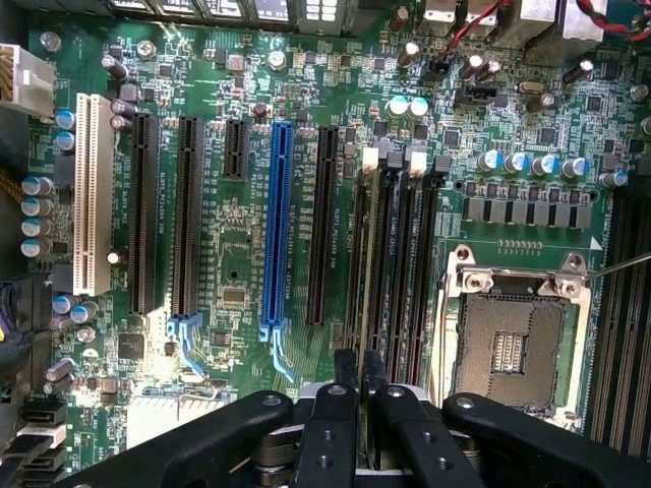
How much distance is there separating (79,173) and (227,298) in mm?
82

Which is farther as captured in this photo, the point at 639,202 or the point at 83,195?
the point at 639,202

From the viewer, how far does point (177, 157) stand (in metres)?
0.174

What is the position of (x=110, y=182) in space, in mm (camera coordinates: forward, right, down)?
(177, -95, -30)

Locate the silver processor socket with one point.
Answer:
(509,341)

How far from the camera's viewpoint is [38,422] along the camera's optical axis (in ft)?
0.595

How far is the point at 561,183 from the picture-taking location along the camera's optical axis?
189mm

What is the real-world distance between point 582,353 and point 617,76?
13.3 centimetres

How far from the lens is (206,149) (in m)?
0.181

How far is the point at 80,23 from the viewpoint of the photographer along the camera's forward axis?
17.4 centimetres

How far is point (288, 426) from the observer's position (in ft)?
0.328

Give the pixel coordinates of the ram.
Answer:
(366,263)

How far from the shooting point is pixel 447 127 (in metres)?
0.184

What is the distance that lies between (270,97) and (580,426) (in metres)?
0.221

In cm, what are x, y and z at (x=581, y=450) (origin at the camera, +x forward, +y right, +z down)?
(8.1, 5.3, 4.2)

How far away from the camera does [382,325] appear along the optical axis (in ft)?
0.622

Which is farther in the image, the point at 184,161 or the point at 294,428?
the point at 184,161

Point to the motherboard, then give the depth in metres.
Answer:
(233, 255), 0.186 metres

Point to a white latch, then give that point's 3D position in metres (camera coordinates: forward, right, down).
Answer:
(371,157), at (0.167, 0.020, -0.038)

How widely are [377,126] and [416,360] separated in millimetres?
112
